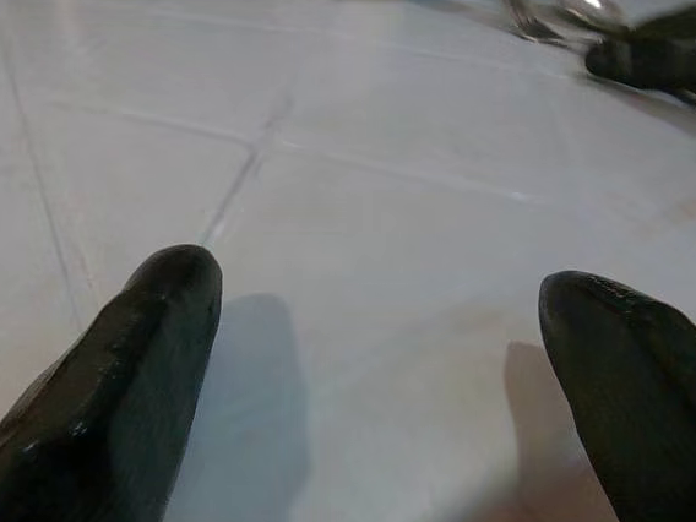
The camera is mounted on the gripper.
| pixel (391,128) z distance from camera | 18.7 centimeters |
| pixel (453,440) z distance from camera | 9.6 centimeters |
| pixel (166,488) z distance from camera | 7.6 centimeters |
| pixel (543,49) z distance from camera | 25.5 centimeters |
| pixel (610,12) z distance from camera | 27.9 centimeters |
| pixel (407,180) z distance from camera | 16.1 centimeters |
